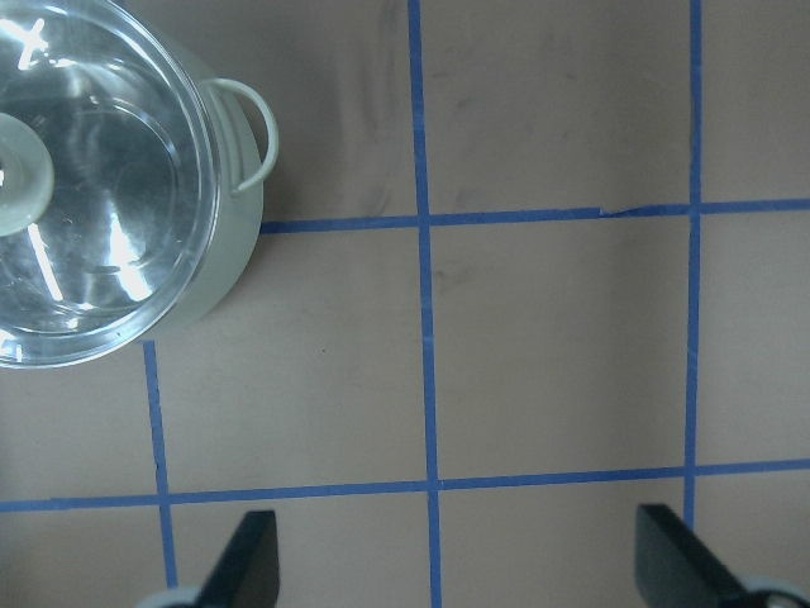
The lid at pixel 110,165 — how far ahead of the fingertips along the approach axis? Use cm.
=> Ignoring sideways offset, the lid at pixel 110,165 is ahead of the fingertips along the tool axis by 30.4 centimeters.
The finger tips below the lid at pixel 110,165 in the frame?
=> Yes.
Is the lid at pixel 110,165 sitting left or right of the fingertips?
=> From the hand's current position, the lid at pixel 110,165 is to the left.
